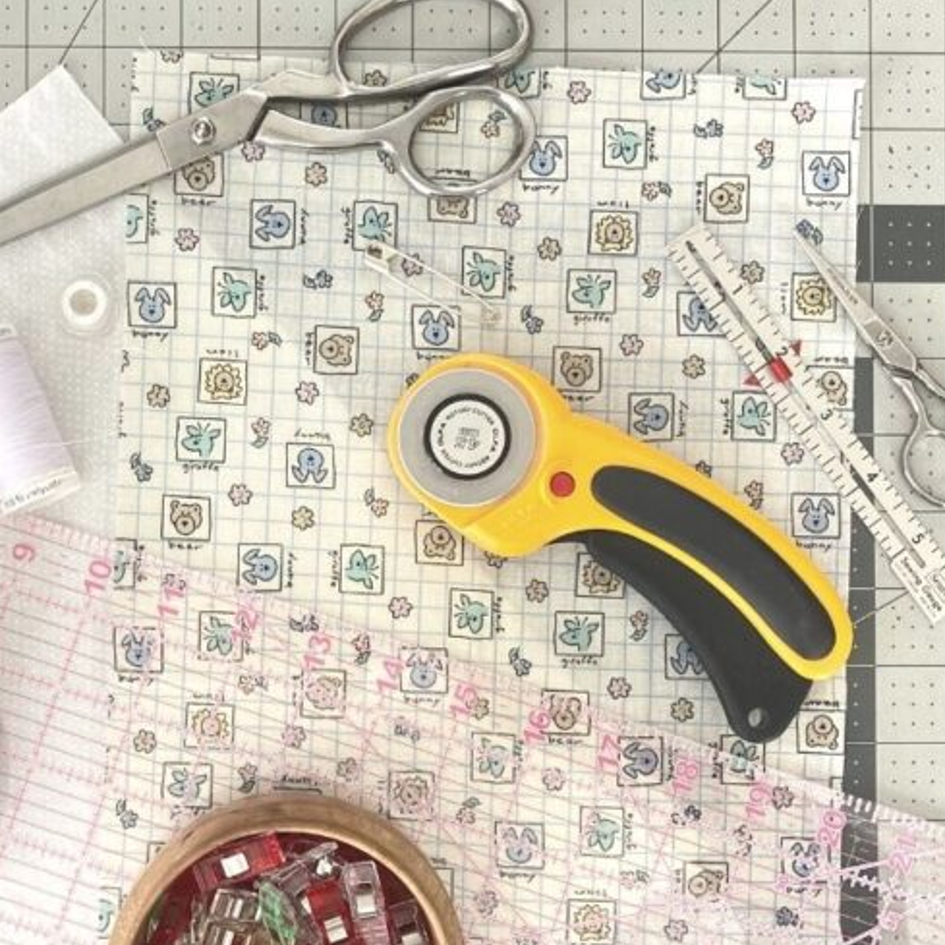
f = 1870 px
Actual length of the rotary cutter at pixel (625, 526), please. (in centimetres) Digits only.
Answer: 16.3
